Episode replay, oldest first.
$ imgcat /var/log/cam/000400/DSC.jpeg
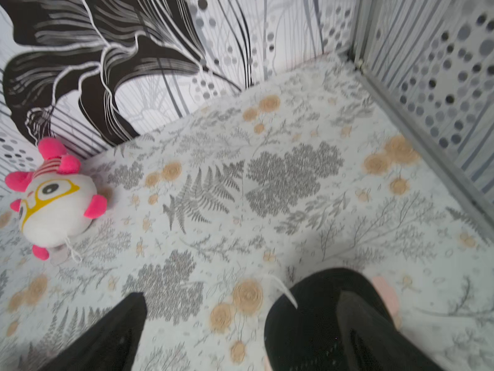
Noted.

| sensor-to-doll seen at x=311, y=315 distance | 16.4 centimetres |
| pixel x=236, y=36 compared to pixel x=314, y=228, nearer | pixel x=314, y=228 |
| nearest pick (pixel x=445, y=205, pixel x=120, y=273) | pixel x=445, y=205 |
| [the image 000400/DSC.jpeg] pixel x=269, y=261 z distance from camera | 27.0 centimetres |
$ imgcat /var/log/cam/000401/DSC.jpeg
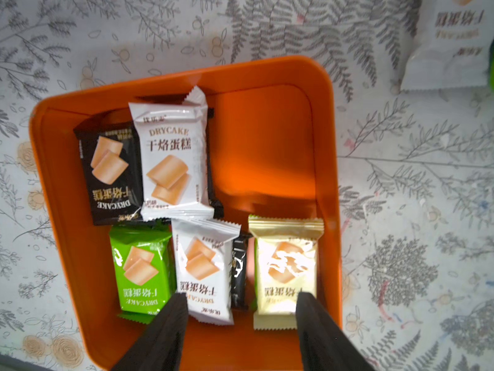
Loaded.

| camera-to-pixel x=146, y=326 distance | 18.2 centimetres |
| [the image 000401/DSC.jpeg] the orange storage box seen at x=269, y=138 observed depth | 16.9 centimetres |
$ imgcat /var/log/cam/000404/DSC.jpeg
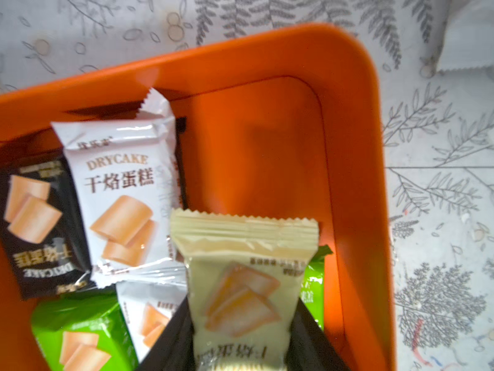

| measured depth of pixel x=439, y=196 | 12.8 centimetres |
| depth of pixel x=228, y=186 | 12.6 centimetres |
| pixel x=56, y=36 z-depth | 11.4 centimetres |
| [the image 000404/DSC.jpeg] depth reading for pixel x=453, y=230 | 13.2 centimetres |
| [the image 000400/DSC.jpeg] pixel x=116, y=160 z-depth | 42.1 centimetres |
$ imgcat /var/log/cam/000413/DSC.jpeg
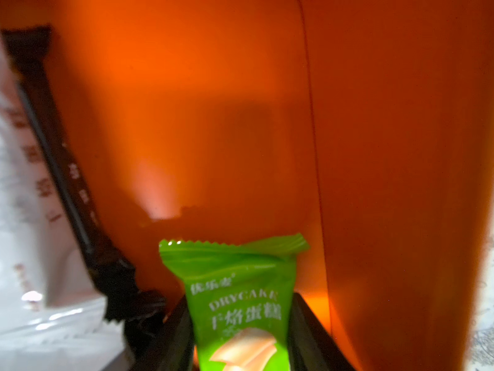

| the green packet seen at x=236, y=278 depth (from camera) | 7.2 centimetres |
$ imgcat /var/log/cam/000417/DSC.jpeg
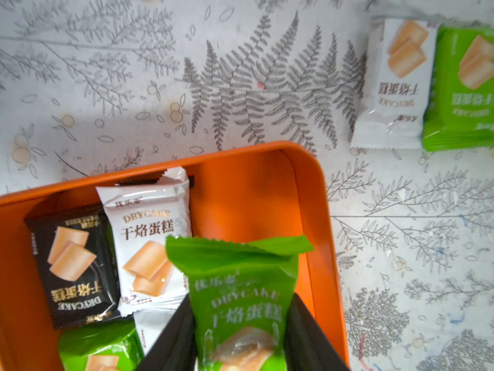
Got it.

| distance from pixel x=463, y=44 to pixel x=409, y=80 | 4.2 centimetres |
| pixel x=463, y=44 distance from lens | 14.6 centimetres |
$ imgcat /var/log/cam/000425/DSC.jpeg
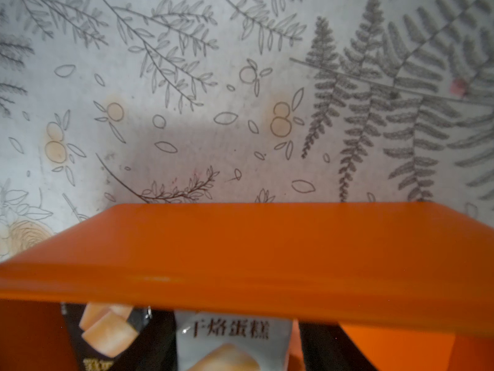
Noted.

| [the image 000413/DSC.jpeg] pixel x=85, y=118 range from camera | 6.8 centimetres |
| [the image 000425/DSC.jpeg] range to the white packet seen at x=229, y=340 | 7.5 centimetres |
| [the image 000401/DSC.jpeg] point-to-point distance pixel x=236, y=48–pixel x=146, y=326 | 23.1 centimetres |
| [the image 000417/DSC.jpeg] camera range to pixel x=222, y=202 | 15.9 centimetres |
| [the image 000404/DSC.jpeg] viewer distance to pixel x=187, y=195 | 12.7 centimetres |
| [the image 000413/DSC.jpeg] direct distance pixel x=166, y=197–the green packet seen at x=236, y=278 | 3.9 centimetres |
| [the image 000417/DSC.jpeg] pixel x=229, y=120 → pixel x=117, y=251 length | 11.0 centimetres |
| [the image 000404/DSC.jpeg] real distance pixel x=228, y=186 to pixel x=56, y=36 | 12.6 centimetres |
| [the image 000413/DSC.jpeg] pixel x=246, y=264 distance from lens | 7.2 centimetres |
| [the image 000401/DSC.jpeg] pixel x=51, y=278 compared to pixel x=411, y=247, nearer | pixel x=411, y=247 |
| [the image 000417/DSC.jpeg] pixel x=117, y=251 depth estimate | 12.4 centimetres |
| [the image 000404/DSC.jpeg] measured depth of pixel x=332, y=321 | 14.2 centimetres |
